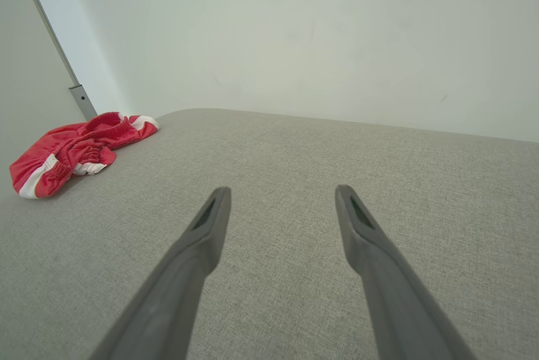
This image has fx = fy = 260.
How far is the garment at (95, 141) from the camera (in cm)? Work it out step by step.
Physical size ≈ 21.6 cm
Edge pixels: (12, 182), (146, 116)
Apparent size = sqrt((146 - 12)^2 + (182 - 116)^2) = 149 px
Distance = focal length * physical size / apparent size = 260 * 21.6 / 149 = 37.7 cm
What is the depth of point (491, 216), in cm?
21.0
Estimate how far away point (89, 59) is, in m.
0.93
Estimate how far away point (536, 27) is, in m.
0.38
